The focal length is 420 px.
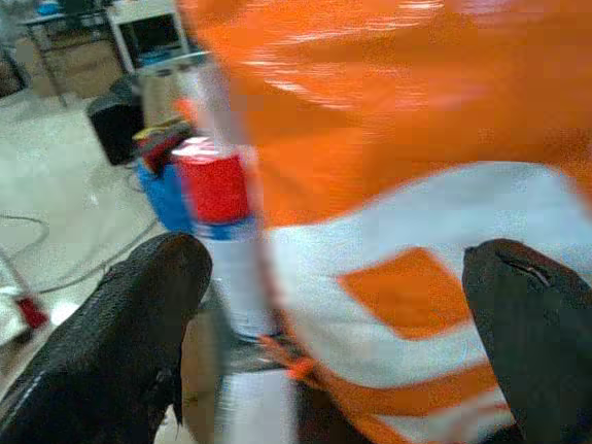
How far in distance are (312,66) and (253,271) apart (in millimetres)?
205

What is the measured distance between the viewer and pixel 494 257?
0.091 m

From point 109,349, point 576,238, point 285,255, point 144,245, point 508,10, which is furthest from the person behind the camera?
point 285,255

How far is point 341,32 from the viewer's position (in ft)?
0.574

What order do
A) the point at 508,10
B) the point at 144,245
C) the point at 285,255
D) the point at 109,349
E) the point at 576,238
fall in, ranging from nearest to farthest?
1. the point at 109,349
2. the point at 144,245
3. the point at 508,10
4. the point at 576,238
5. the point at 285,255

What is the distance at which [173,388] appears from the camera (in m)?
0.076

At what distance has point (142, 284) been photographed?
0.237 ft

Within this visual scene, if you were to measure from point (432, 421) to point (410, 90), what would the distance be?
8.54 inches

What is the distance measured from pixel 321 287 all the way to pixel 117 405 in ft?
0.611

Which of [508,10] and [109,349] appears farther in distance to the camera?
[508,10]

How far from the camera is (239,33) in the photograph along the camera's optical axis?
20.2cm

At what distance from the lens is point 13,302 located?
3.336ft

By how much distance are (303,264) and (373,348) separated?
6.6 centimetres

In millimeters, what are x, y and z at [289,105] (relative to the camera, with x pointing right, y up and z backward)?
(-3, 56, -204)

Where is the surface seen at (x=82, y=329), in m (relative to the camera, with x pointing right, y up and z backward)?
(-0.032, -0.016, -0.063)

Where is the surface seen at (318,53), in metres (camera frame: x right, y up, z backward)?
(0.010, 0.073, -0.183)

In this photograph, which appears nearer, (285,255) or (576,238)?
(576,238)

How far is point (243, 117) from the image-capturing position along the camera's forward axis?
23.6cm

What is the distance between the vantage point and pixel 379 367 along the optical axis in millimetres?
257

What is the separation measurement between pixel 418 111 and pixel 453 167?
1.18 inches

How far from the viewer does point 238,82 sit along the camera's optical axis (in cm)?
21.9

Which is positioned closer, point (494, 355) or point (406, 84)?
point (494, 355)

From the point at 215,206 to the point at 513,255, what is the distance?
0.255 metres
